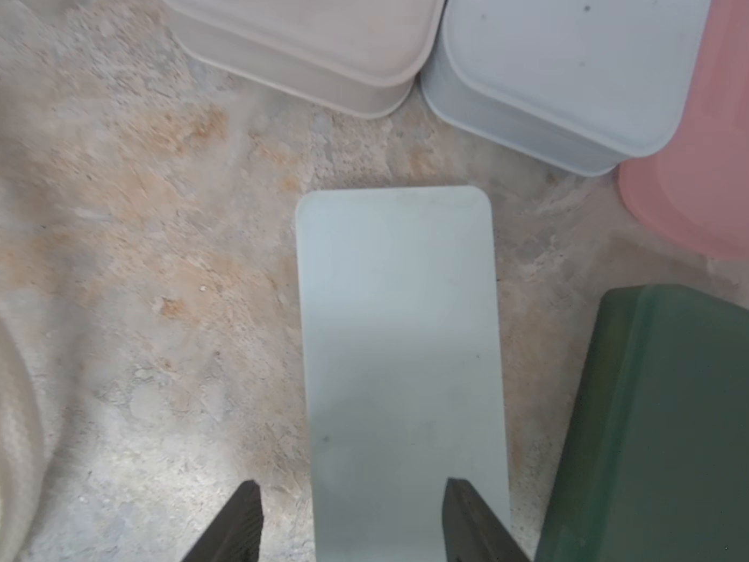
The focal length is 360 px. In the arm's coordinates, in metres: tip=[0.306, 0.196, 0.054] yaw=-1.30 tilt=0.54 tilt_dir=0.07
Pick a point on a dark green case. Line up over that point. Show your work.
Dark green case: pixel (678, 421)
Going straight down, the gripper lands at: (342, 438)
Gap right in the picture: about 0.120 m
Gap up in the picture: about 0.009 m
Picture right, in the arm's axes = (cos(yaw), sin(yaw)) = (cos(-1.30), sin(-1.30)) = (0.267, -0.964)
Picture up, in the arm's axes = (-sin(yaw), cos(yaw)) = (0.964, 0.267)
Move = gap right * picture right + gap up * picture up = 0.120 * (0.267, -0.964) + 0.009 * (0.964, 0.267) = (0.041, -0.113) m
New position = tip + move = (0.306, 0.196) + (0.041, -0.113) = (0.347, 0.083) m
Distance to move = sqrt(0.041^2 + (-0.113)^2) = 0.120 m
Lined up to begin with (within 0.02 m)? 0.120 >= 0.02, so no
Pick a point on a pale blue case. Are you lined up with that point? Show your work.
Pale blue case: pixel (398, 311)
Going straight down, the gripper lands at: (342, 438)
Gap right in the picture: about 0.016 m
Gap up in the picture: about 0.044 m
Picture right, in the arm's axes = (cos(yaw), sin(yaw)) = (cos(-1.30), sin(-1.30)) = (0.267, -0.964)
Picture up, in the arm's axes = (-sin(yaw), cos(yaw)) = (0.964, 0.267)
Move = gap right * picture right + gap up * picture up = 0.016 * (0.267, -0.964) + 0.044 * (0.964, 0.267) = (0.047, -0.004) m
New position = tip + move = (0.306, 0.196) + (0.047, -0.004) = (0.353, 0.192) m
Distance to move = sqrt(0.047^2 + (-0.004)^2) = 0.047 m
Lined up (within 0.02 m)? 0.047 >= 0.02, so no
